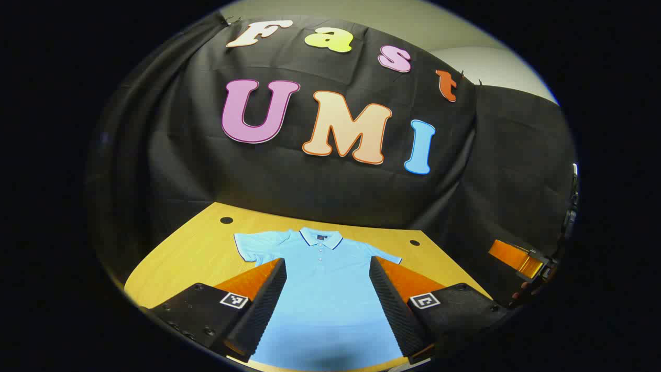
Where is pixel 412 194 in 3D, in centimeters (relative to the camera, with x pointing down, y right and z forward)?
(4.5, 39.6, 73.5)

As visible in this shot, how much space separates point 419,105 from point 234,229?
0.967 m

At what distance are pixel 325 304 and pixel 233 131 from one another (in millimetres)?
702

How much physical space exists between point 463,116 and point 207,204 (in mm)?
1420

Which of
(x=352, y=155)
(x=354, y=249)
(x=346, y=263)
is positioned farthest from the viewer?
(x=352, y=155)

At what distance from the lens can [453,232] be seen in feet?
2.302

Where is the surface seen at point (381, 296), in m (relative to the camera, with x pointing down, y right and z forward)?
(0.096, 0.039, 0.097)

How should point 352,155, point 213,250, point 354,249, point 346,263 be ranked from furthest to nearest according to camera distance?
point 352,155 → point 354,249 → point 346,263 → point 213,250

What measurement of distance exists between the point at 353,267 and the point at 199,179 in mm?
721

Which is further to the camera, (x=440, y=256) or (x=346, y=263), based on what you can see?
(x=440, y=256)

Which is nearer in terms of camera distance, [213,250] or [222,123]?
[213,250]

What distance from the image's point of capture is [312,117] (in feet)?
1.892

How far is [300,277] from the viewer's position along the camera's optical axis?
14.57 inches

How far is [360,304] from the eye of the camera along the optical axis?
30.4cm

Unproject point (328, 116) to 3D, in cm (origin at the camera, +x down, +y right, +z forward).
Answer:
(-30.0, -0.7, 58.4)

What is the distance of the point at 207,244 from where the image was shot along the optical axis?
37.3 cm

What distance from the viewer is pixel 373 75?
1.819 feet

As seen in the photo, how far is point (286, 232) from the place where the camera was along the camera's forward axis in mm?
559

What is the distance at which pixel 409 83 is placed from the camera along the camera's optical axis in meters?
0.583

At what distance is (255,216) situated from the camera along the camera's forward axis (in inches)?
24.47

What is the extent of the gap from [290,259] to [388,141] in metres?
0.612

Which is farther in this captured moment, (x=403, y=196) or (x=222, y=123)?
(x=403, y=196)

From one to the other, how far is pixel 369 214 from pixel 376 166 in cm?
24.5
